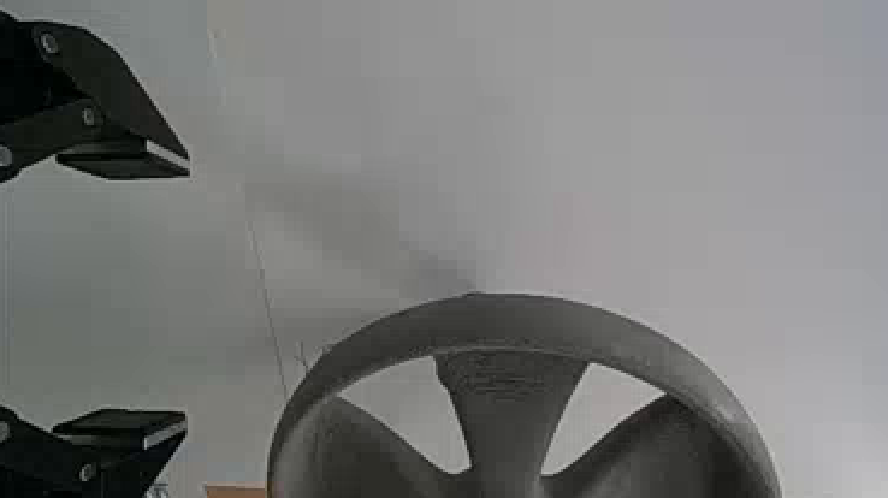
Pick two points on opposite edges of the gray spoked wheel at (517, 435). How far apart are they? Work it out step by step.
Real span ≈ 24.0 cm
Edges: (277, 435), (756, 435)
Apparent span = 756 − 277 = 479 px
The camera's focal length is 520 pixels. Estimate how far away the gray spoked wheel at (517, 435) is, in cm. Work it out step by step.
Depth = focal length × real span / apparent span = 520 × 24.0 / 479 = 26.1 cm
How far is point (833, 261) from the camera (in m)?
0.444
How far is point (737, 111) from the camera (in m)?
0.377
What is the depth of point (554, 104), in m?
0.380
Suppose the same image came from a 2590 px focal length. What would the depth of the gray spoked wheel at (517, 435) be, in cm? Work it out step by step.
Depth = focal length × real span / apparent span = 2590 × 24.0 / 479 = 129.8 cm
